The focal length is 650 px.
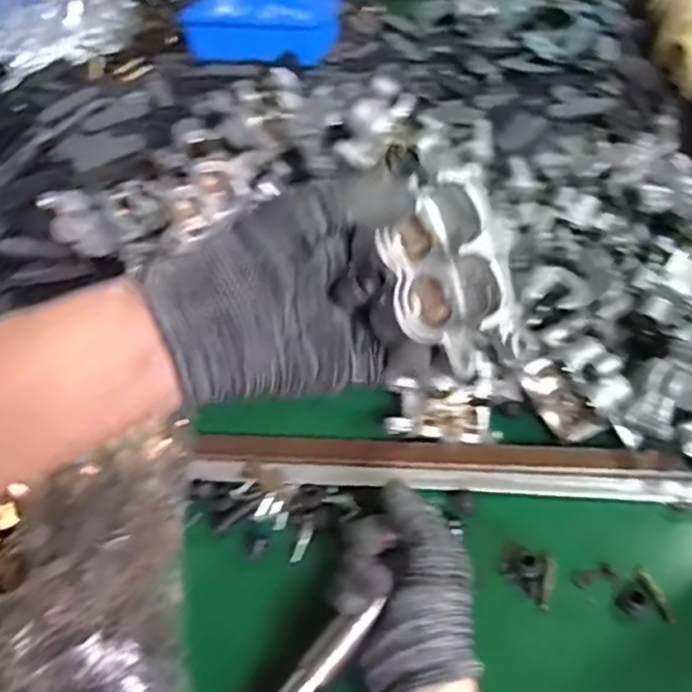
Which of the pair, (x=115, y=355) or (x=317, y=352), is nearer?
(x=115, y=355)

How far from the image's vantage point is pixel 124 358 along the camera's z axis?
261 millimetres

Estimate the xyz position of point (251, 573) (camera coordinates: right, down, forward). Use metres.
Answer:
(-0.066, 0.158, 0.448)

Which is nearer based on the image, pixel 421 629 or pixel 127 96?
pixel 421 629

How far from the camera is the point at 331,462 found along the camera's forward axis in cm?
49.1

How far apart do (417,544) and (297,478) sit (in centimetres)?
14.2

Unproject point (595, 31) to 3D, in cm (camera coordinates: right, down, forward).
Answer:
(31.3, -39.4, 81.1)

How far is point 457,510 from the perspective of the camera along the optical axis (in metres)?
0.460

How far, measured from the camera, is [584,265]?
0.566m

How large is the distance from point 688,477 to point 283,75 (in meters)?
0.474

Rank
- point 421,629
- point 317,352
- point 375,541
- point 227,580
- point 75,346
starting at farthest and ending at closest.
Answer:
1. point 227,580
2. point 375,541
3. point 421,629
4. point 317,352
5. point 75,346

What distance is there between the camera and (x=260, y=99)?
22.84 inches

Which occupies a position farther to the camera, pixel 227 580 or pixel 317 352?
pixel 227 580

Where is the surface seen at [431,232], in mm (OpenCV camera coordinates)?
(40, -52, 300)

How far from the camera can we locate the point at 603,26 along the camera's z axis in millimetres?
814

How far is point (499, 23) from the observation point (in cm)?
93.7

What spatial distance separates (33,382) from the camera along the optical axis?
0.252 meters

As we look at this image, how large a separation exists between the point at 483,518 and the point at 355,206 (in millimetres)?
275

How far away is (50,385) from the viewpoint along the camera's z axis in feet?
0.834

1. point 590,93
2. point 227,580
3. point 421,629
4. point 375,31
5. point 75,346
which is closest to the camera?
point 75,346

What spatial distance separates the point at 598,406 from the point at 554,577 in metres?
0.135

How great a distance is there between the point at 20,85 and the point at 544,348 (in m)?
0.785

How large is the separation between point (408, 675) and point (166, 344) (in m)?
0.218
